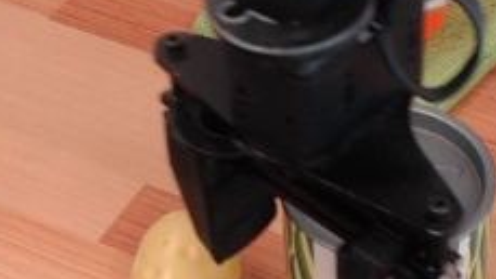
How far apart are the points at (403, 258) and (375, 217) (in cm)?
1.3
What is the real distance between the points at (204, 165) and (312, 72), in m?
0.07
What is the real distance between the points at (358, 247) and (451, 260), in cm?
2.4
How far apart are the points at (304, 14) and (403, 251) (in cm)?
7.2
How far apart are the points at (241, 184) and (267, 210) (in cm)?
2.1
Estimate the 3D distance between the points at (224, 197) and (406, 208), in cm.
7.7
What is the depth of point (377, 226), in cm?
33.0
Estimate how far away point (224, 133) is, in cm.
36.4
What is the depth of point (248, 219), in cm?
39.4
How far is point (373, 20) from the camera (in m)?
0.32
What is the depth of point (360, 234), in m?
0.34
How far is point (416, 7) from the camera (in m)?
0.33
